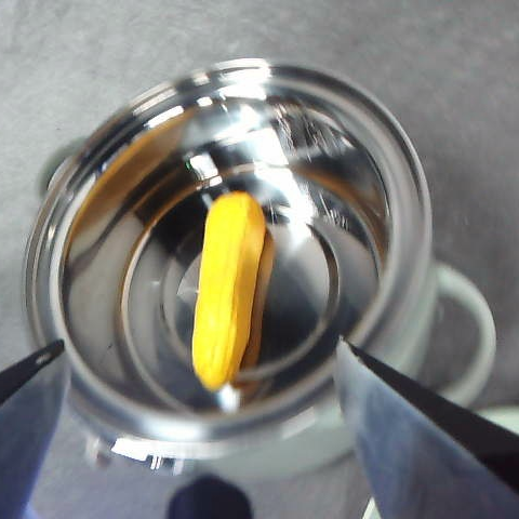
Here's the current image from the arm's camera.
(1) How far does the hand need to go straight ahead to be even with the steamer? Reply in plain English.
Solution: I'd say 17.7 centimetres.
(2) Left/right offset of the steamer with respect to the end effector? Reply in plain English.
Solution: Estimate: 1.6 centimetres right.
